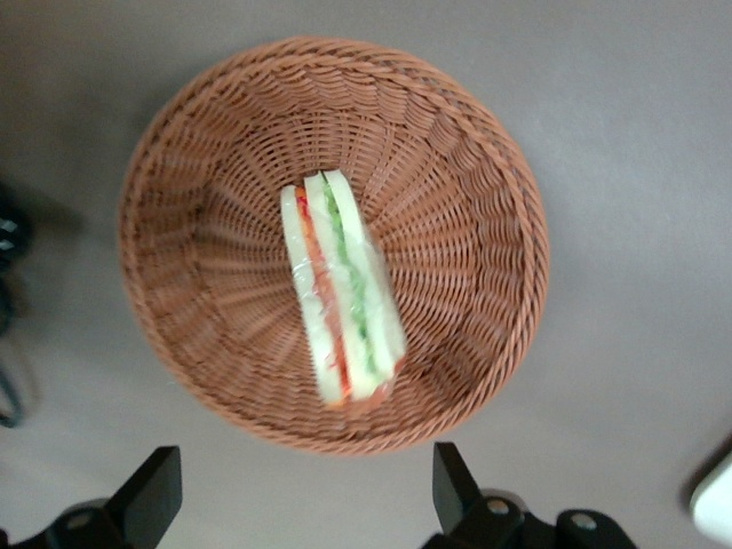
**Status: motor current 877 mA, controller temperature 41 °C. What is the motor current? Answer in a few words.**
877 mA

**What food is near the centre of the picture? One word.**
Sandwich

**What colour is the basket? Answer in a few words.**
Reddish brown

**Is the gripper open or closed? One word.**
Open

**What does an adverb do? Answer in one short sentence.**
An adverb modifies a verb, an adjective or another adverb.

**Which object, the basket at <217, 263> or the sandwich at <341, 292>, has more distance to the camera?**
Of the basket at <217, 263> and the sandwich at <341, 292>, the camera is farther from the basket.

